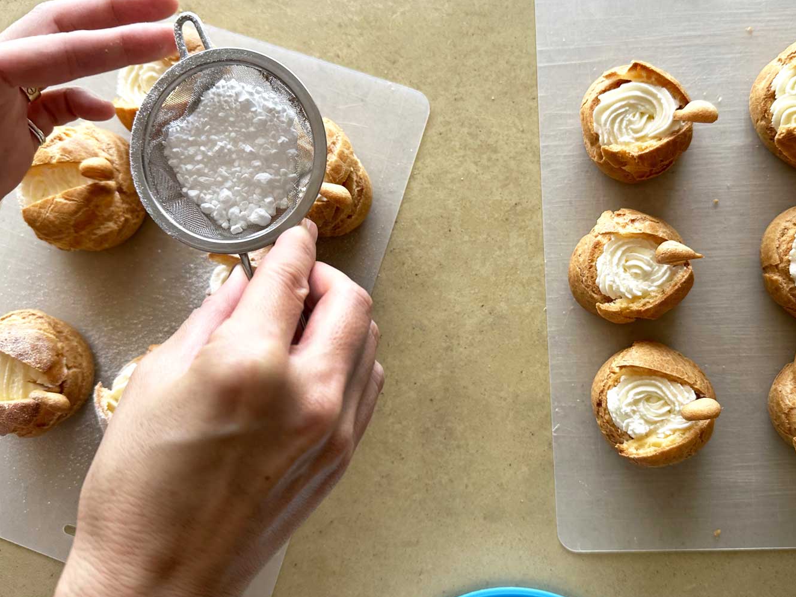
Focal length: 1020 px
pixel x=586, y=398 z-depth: 61.0 cm
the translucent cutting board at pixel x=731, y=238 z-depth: 60.7 cm
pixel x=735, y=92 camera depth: 61.0 cm
